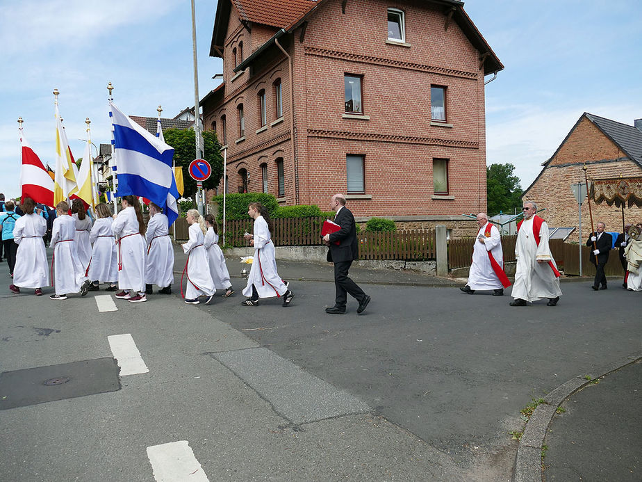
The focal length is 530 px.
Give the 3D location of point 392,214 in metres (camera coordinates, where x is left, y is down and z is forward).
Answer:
(-3.05, -1.12, 22.48)

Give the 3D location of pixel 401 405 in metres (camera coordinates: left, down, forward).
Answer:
(-0.66, 1.33, 4.30)

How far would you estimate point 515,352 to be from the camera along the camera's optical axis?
612 cm

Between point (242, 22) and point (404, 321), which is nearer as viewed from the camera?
point (404, 321)

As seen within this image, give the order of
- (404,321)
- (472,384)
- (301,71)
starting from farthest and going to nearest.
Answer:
1. (301,71)
2. (404,321)
3. (472,384)

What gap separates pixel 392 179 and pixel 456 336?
53.2 ft

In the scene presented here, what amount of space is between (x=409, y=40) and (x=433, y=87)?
236 centimetres

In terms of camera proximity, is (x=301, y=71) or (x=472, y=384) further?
(x=301, y=71)

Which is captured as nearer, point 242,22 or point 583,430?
point 583,430

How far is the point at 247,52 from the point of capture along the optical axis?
24516mm

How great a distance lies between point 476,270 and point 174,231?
19.2 meters

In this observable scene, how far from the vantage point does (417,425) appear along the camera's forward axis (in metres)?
3.91

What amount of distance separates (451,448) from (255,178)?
21856 mm

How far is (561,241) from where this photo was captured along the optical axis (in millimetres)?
25047

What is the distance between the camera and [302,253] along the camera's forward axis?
17.5 m

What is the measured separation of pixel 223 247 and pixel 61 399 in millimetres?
14099

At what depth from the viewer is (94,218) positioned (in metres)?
12.5

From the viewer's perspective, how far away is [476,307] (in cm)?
945

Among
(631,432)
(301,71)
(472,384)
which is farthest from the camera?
(301,71)

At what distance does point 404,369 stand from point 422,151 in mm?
19069

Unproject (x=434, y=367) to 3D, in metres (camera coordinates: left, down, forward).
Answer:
(-1.16, 1.29, 5.42)

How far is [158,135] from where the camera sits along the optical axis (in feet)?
43.4

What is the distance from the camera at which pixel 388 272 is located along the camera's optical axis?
15945 mm
